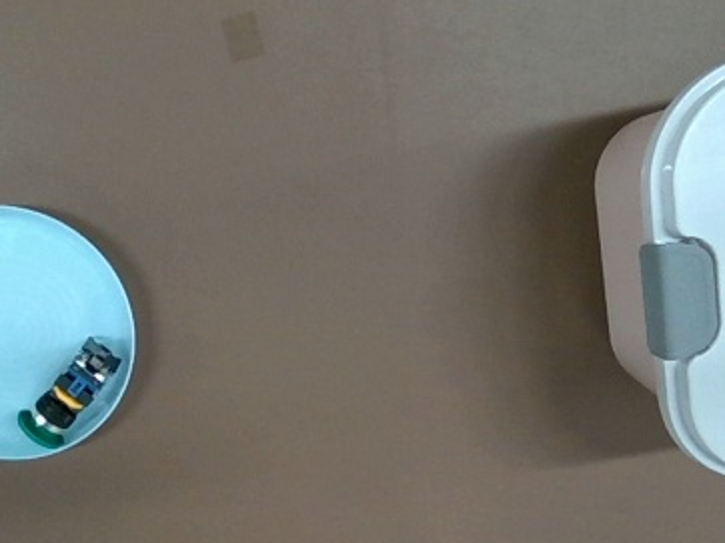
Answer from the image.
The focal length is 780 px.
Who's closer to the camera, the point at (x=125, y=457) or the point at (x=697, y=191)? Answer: The point at (x=697, y=191) is closest.
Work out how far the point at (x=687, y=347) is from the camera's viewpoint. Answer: Approximately 440 millimetres.
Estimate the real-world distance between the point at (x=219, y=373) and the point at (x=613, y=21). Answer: My estimate is 373 millimetres.
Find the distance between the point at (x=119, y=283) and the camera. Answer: Estimated at 532 millimetres.
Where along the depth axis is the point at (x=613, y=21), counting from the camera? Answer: I'd say 573 millimetres.
